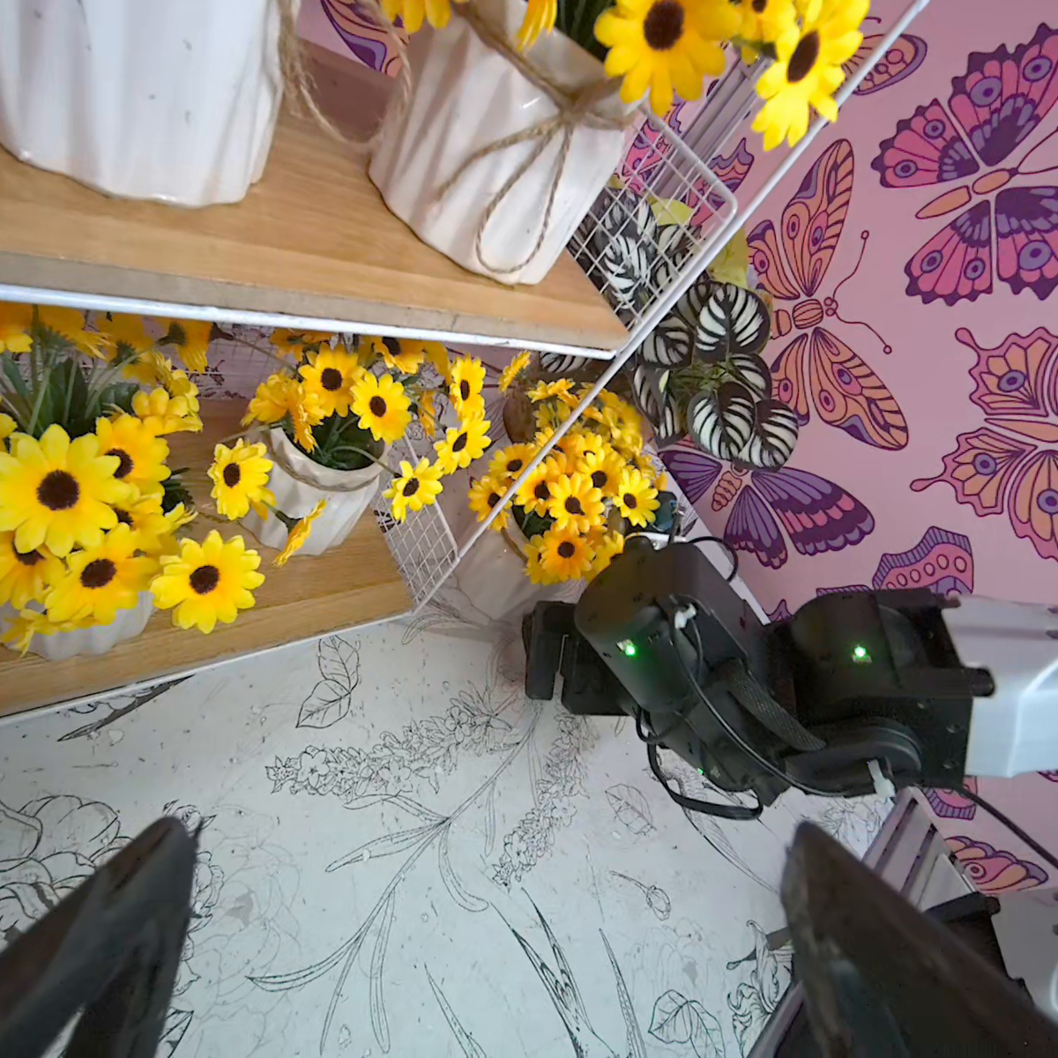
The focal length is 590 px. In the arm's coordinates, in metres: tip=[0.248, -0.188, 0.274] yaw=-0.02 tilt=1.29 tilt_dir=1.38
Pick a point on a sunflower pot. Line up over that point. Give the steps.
Sunflower pot: at (132, 97)
Spot straight below the gripper: (178, 1034)
Offset right in the picture ~ -0.108 m
Offset up in the picture ~ 0.136 m
Picture right, in the arm's axes = (cos(yaw), sin(yaw)) = (cos(-0.02), sin(-0.02)) = (1.000, -0.020)
Picture up, in the arm's axes = (-sin(yaw), cos(yaw)) = (0.020, 1.000)
Move = offset right * picture right + offset up * picture up = -0.108 * (1.000, -0.020) + 0.136 * (0.020, 1.000) = (-0.105, 0.138) m
Target = tip + move = (0.248, -0.188) + (-0.105, 0.138) = (0.143, -0.050) m
Distance to move = sqrt((-0.105)**2 + 0.138**2) = 0.173 m
Lined up to begin with (within 0.02 m)? 0.173 >= 0.02, so no
